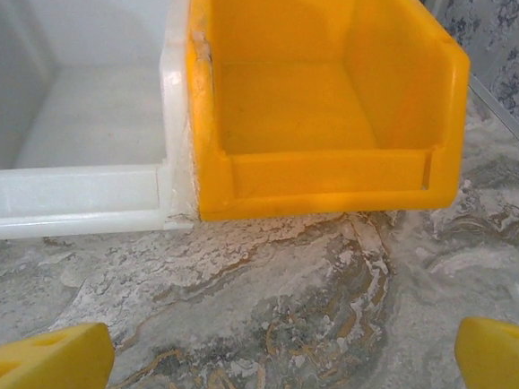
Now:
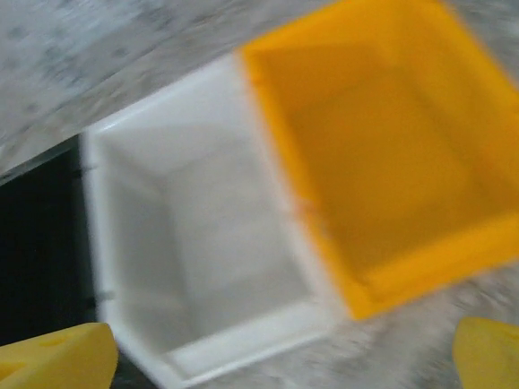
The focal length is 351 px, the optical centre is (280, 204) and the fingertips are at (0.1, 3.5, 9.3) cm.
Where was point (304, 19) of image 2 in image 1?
out of view
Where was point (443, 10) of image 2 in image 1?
out of view
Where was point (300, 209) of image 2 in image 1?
[187, 38]
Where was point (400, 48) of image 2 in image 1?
[347, 36]
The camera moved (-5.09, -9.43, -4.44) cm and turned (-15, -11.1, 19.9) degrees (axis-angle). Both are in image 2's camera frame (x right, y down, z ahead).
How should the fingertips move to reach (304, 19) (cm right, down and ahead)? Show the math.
In image 1: out of view, so can't triangulate
Estimated depth: about 22.3 cm
Right of the camera = (x - centre x) * depth / focal length = (304 - 280) * 22.3 / 351 = 1.5 cm
Down from the camera = (y - centre y) * depth / focal length = (19 - 204) * 22.3 / 351 = -11.8 cm
From the fingertips = (right, down, depth) - fingertips = (1.5, -11.8, 22.3) - (0.1, 3.5, 9.3) = (1.4, -15.3, 13.0) cm
Between the fingers? no
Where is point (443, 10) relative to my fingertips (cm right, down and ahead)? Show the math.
In image 1: out of view, so can't triangulate
Estimated depth: about 19.5 cm
Right of the camera: about 9.1 cm
Down from the camera: about -11.0 cm
From the fingertips = (right, down, depth) - fingertips = (9.1, -11.0, 19.5) - (0.1, 3.5, 9.3) = (9.0, -14.5, 10.2) cm
Between the fingers? no
